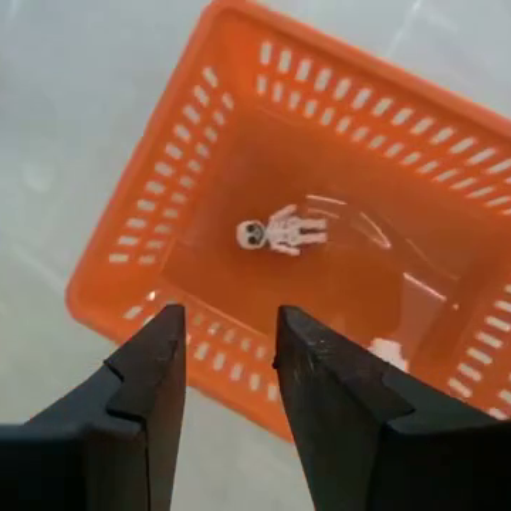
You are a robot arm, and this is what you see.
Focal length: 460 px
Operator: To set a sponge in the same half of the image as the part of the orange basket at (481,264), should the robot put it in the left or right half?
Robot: right
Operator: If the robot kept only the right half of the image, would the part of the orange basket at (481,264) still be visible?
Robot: yes
